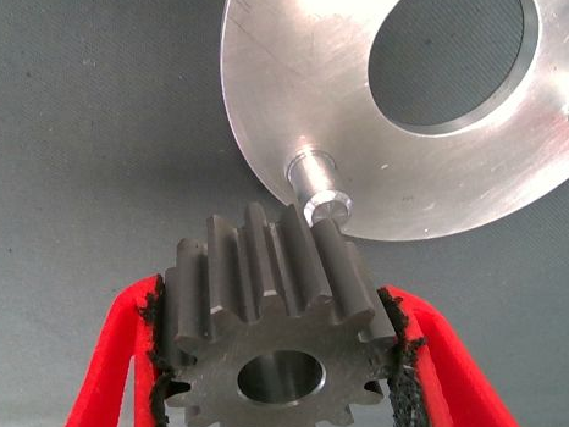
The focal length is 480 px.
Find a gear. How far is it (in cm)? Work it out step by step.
Location: (279, 337)
Edge pixels: (164, 316), (394, 332)
Size in pixels = sqrt((394 - 164)^2 + (332 - 316)^2) = 231 px
True size ≈ 3.9 cm
Depth = focal length * true size / size in pixels = 480 * 3.9 / 231 = 8.1 cm
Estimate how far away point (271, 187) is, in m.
0.157
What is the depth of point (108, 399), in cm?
6.8
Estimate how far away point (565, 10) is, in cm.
13.4
